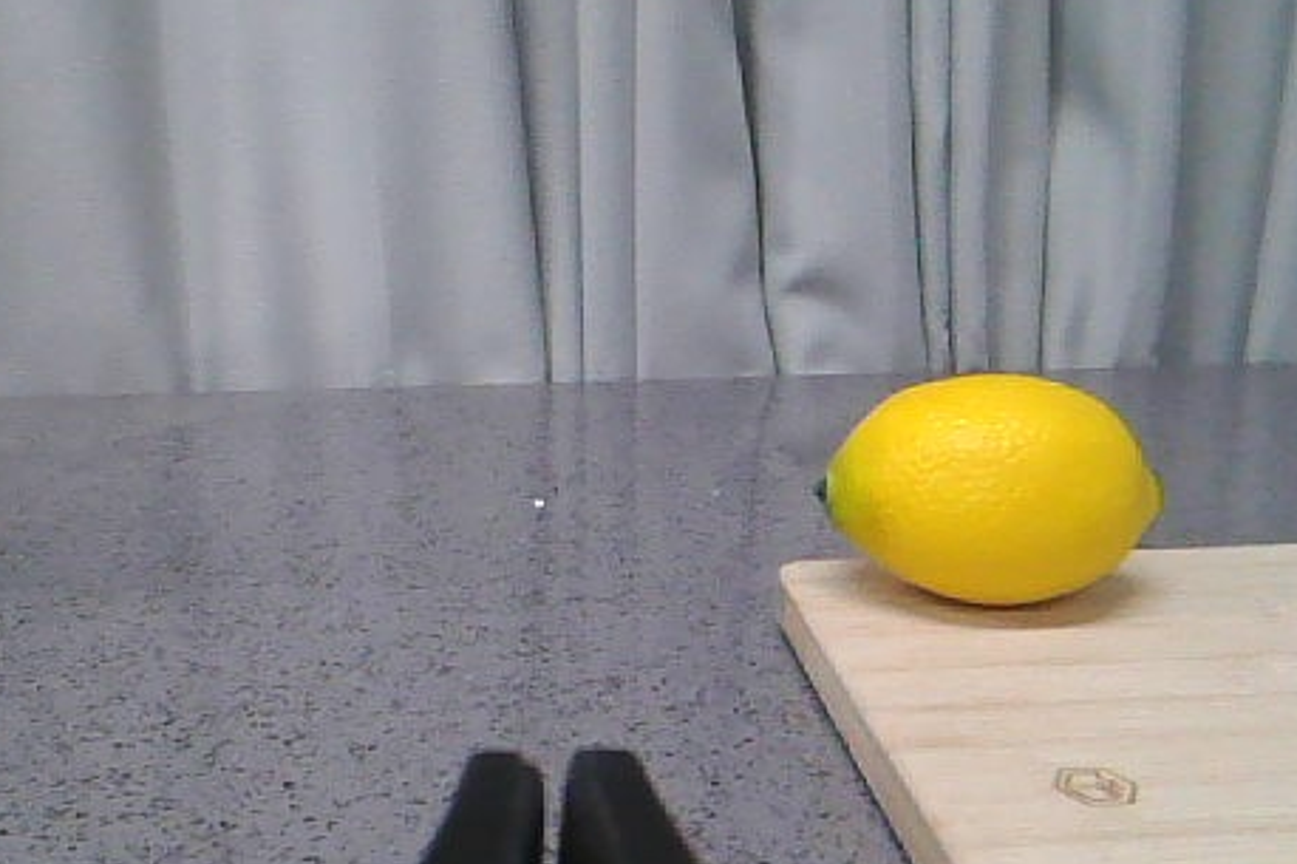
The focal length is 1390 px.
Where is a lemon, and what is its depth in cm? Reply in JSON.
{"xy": [995, 485], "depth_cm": 36.5}
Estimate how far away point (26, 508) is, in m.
0.553
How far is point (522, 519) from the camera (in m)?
0.533
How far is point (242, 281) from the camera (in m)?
0.726
